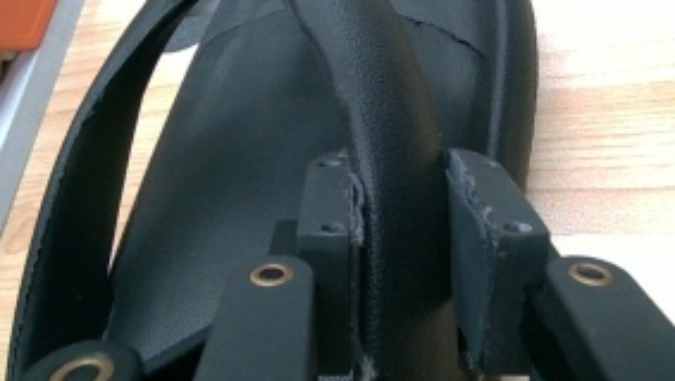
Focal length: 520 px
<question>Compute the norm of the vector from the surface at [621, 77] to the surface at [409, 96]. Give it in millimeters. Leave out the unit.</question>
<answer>93</answer>
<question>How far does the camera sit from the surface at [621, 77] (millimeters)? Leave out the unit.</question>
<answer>149</answer>
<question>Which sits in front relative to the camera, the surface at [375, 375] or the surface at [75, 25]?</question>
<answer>surface at [375, 375]</answer>
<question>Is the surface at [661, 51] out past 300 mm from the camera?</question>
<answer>nope</answer>
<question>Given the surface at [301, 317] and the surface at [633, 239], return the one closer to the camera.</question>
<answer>surface at [301, 317]</answer>
